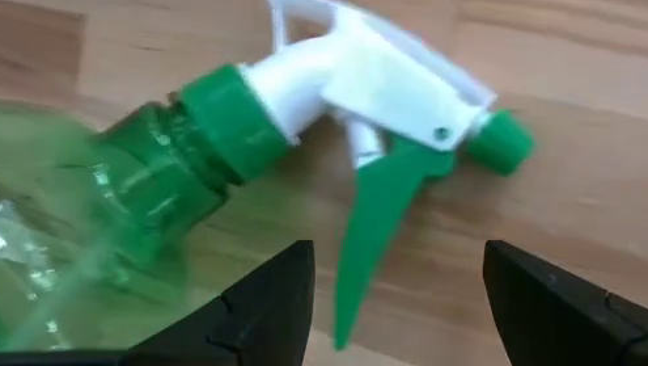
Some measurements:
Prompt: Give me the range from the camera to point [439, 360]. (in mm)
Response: 134 mm

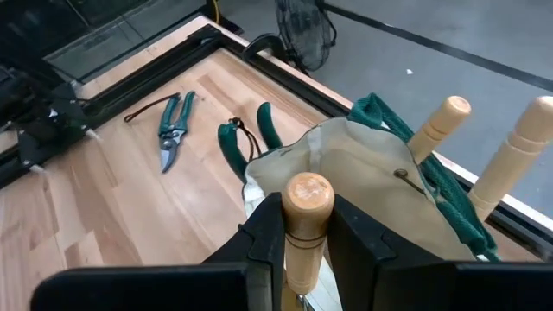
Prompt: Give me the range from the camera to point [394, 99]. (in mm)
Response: 1531 mm

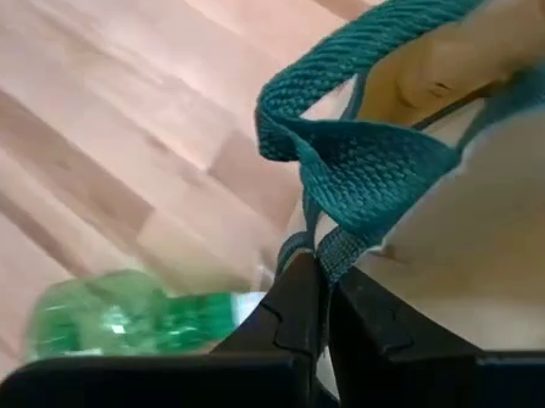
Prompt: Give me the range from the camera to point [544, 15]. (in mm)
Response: 211 mm

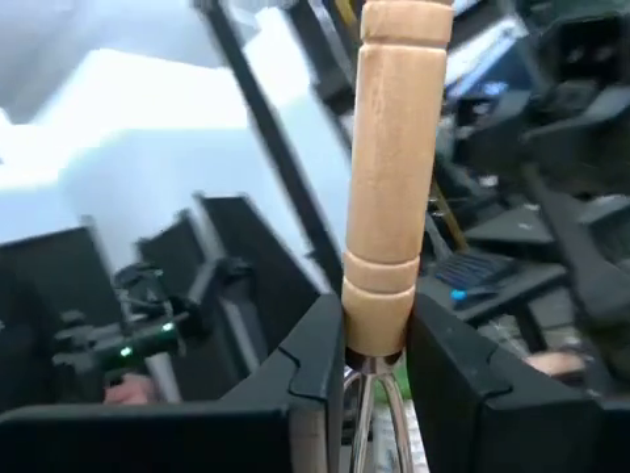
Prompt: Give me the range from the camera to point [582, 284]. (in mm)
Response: 560 mm

